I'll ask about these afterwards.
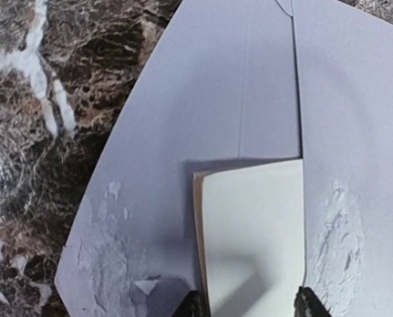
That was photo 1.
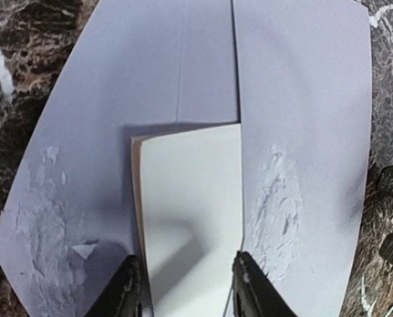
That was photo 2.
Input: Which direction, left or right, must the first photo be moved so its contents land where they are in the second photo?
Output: Left.
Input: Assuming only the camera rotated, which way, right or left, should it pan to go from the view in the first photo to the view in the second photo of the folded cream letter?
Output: Right.
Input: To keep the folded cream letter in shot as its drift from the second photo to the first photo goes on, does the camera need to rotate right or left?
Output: Right.
